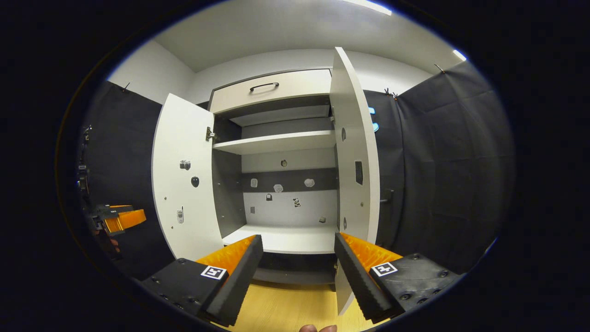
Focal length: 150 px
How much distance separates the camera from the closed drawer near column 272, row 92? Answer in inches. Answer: around 9.4 in
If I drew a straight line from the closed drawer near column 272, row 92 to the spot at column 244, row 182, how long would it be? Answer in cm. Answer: around 28.5 cm
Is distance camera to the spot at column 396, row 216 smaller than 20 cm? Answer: no
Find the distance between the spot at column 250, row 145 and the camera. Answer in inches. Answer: around 12.0 in
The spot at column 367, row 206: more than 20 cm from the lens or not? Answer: no
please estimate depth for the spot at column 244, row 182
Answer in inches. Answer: around 16.0 in
